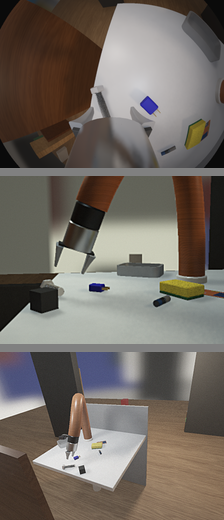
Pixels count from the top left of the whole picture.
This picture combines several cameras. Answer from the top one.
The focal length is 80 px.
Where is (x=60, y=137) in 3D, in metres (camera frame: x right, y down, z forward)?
(-0.841, 0.864, 0.839)

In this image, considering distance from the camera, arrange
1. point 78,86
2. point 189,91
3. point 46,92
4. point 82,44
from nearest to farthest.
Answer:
point 189,91
point 46,92
point 82,44
point 78,86

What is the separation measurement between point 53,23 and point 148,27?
1.569 feet

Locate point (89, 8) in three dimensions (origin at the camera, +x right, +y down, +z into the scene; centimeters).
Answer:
(-44.7, -152.6, 97.5)

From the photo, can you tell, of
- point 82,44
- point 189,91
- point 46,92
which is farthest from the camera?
point 82,44

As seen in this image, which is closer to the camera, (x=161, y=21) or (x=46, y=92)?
(x=161, y=21)

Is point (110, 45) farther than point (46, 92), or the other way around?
point (46, 92)

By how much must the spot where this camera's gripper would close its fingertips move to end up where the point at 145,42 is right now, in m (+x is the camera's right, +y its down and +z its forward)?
(0.081, -0.148, 0.031)

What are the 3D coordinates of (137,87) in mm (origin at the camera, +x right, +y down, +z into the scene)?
(59, 8, 170)

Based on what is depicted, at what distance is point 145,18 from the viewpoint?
0.499 ft

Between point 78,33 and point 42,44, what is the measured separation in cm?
29.0

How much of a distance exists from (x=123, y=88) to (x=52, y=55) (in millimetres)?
442

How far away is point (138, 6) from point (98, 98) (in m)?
0.313

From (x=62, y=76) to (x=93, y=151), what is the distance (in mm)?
544

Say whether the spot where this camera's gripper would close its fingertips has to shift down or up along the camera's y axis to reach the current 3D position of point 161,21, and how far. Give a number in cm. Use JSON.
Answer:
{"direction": "up", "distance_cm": 22.3}

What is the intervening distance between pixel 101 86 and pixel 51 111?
1.619ft

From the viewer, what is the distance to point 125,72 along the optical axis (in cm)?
17.8

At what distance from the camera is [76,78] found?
0.593 meters

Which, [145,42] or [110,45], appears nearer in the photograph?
[145,42]

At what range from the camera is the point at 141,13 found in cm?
15.4

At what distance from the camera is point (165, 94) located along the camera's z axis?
0.148m

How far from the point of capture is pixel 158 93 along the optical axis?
0.506 ft

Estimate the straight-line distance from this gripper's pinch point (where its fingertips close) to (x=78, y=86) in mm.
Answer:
596

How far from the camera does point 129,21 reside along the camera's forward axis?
6.61 inches

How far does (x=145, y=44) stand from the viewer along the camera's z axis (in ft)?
0.523

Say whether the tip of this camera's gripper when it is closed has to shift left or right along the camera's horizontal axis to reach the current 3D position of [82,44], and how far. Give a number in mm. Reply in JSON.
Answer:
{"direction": "left", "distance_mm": 242}

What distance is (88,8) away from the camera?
98.7 cm
